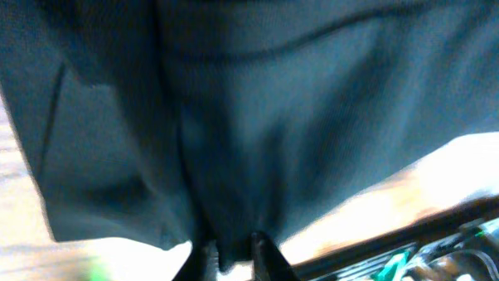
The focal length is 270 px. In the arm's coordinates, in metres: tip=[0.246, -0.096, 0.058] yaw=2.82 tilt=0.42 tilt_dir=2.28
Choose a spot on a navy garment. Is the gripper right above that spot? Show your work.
Navy garment: at (214, 114)
Where the gripper would land: (191, 144)
Error right in the picture ≈ 0.014 m
Error up in the picture ≈ 0.014 m
Picture right, in the arm's axes = (cos(yaw), sin(yaw)) = (cos(2.82), sin(2.82)) = (-0.949, 0.316)
Picture up, in the arm's axes = (-sin(yaw), cos(yaw)) = (-0.316, -0.949)
Move = error right × picture right + error up × picture up = 0.014 × (-0.949, 0.316) + 0.014 × (-0.316, -0.949) = (-0.018, -0.009) m
Target = tip + move = (0.246, -0.096) + (-0.018, -0.009) = (0.228, -0.105) m
Distance to move = √((-0.018)² + (-0.009)²) = 0.02012 m
Lined up (within 0.02 m)? 0.02012 ≥ 0.02, so no
